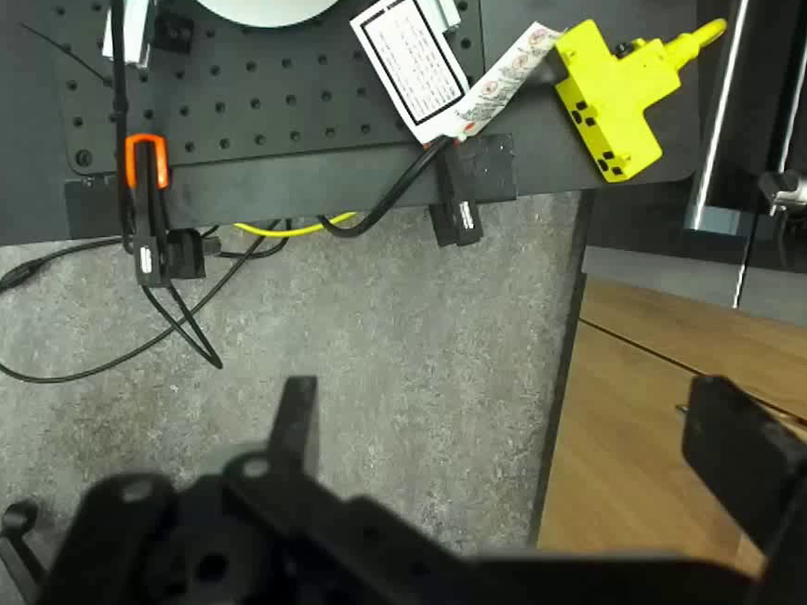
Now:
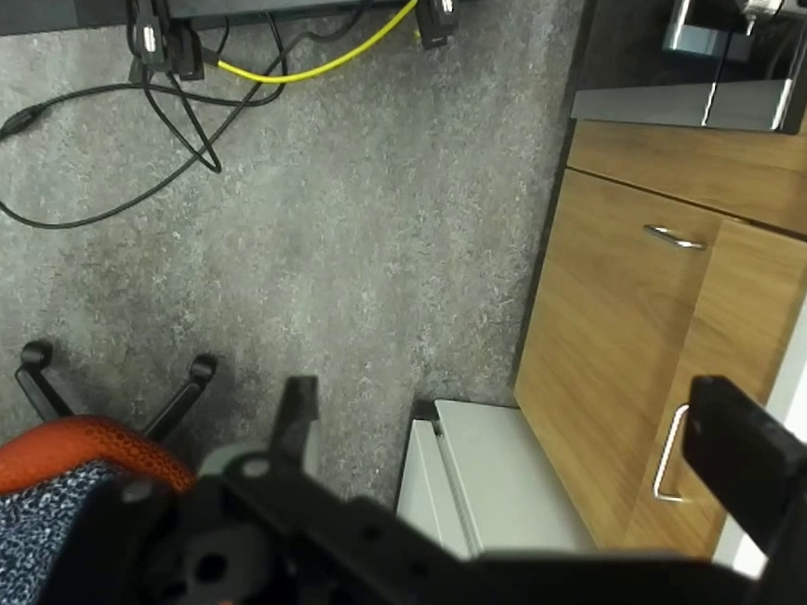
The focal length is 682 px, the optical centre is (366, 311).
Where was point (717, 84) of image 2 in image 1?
[746, 266]
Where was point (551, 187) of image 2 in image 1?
[563, 336]
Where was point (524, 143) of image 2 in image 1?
[533, 292]
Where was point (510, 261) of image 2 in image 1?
[524, 412]
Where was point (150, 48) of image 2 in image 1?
[146, 270]
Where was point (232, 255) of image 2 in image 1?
[232, 408]
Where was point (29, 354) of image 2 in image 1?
[11, 517]
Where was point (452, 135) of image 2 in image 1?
[458, 285]
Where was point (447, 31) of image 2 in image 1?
[467, 241]
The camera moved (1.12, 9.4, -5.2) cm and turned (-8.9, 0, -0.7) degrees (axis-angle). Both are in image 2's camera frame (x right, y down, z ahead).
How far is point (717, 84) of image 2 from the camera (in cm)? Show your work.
Same point in image 1: (746, 266)
Lens distortion: small
Without the rotation = (746, 266) rotated by (8.9, 0, 0.7) degrees = (756, 162)
Parallax in y = 162 - 84 = 78 px
Pixels from centre = 162 - 311 = -149 px
Depth = (focal length * move down - pixels from centre * move ahead) / parallax = (682 * 9.4 - (-149) * (-5.2)) / 78 = (6410.8 - 774.8) / 78 = 5636 / 78 = 72.3 cm
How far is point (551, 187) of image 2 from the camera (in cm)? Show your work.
Same point in image 1: (563, 336)
Lens distortion: small
Without the rotation = (563, 336) rotated by (8.9, 0, 0.7) degrees = (565, 232)
Parallax in y = 232 - 187 = 45 px
Pixels from centre = 232 - 311 = -79 px
Depth = (focal length * move down - pixels from centre * move ahead) / parallax = (682 * 9.4 - (-79) * (-5.2)) / 45 = (6410.8 - 410.8) / 45 = 6000 / 45 = 133.3 cm
